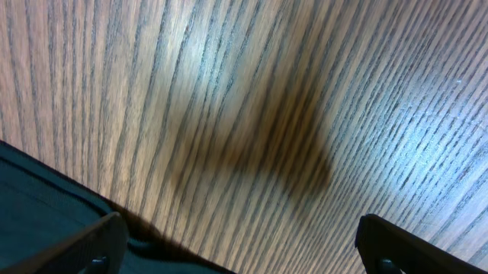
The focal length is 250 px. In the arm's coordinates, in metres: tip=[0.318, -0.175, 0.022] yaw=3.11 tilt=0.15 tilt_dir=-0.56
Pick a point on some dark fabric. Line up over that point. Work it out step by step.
Dark fabric: pixel (49, 206)
Where the gripper would land: (249, 185)
Offset right in the picture ≈ -0.120 m
Offset up in the picture ≈ -0.025 m
Picture right, in the arm's axes = (cos(yaw), sin(yaw)) = (cos(3.11), sin(3.11)) = (-1.000, 0.032)
Picture up, in the arm's axes = (-sin(yaw), cos(yaw)) = (-0.032, -1.000)
Move = offset right × picture right + offset up × picture up = -0.120 × (-1.000, 0.032) + (-0.025) × (-0.032, -1.000) = (0.121, 0.021) m
New position = tip + move = (0.318, -0.175) + (0.121, 0.021) = (0.439, -0.154) m
Distance to move = √(0.121² + 0.021²) = 0.123 m
Lined up before the move (within 0.02 m)? 0.123 ≥ 0.02, so no
